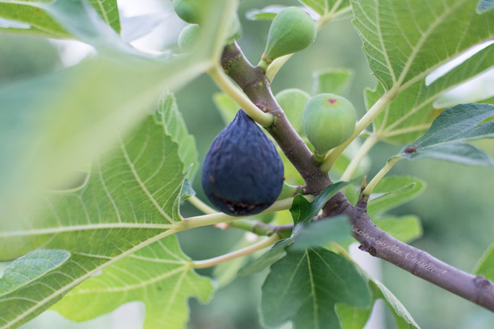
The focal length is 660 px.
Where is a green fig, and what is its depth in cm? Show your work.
Location: (328, 121)
Edges: (318, 152), (336, 95)
Span in pixels = √((336 − 318)² + (152 − 95)²) = 60 px
Actual span ≈ 2.9 cm
Distance = focal length × actual span ÷ span in pixels = 660 × 2.9 ÷ 60 = 31.9 cm
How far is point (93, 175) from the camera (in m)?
0.325
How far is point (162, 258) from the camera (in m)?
0.407
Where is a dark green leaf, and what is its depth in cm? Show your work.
Location: (311, 289)
Edges: (262, 299), (364, 279)
Span in pixels = √((364 − 262)² + (299 − 279)²) = 104 px
Actual span ≈ 5.1 cm
Distance = focal length × actual span ÷ span in pixels = 660 × 5.1 ÷ 104 = 32.4 cm
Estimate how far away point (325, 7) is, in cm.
39.7
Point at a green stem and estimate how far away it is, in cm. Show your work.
Location: (236, 253)
Edges: (193, 267), (280, 238)
Span in pixels = √((280 − 193)² + (267 − 238)²) = 92 px
Actual span ≈ 5.6 cm
Distance = focal length × actual span ÷ span in pixels = 660 × 5.6 ÷ 92 = 40.2 cm
